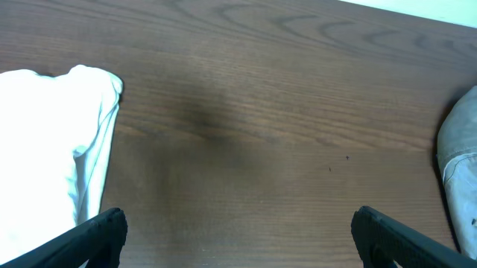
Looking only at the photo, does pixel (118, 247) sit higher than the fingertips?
no

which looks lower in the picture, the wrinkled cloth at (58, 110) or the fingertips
the fingertips

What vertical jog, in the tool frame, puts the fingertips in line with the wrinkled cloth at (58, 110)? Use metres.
down: 0.02 metres

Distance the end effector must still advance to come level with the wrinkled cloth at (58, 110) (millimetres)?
roughly 178 millimetres

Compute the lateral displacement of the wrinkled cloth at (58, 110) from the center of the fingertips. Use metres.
left: 0.20 metres

